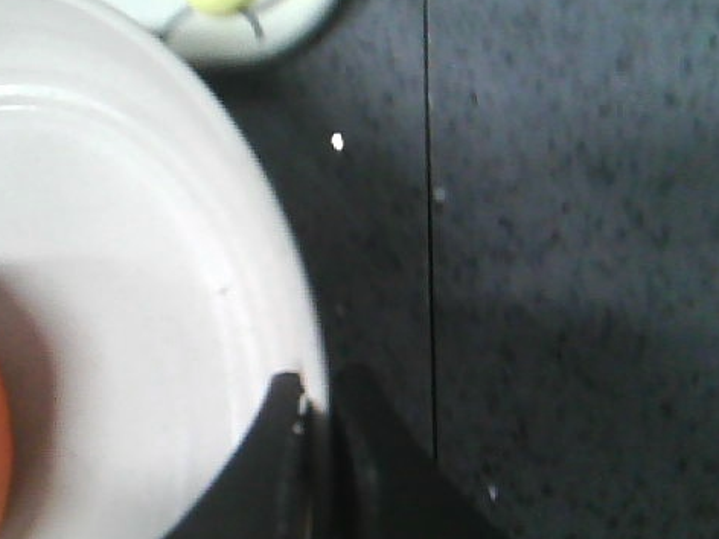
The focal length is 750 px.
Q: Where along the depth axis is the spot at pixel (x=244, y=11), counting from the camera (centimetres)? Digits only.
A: 21.4
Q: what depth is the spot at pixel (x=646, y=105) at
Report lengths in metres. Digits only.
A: 0.193
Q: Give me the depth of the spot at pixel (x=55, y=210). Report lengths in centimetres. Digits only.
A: 18.0
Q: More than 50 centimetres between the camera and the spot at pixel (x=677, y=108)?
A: No.
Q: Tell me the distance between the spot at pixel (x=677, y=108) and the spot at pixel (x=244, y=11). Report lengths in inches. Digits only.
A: 4.7
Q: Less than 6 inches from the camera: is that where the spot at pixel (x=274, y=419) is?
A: Yes.
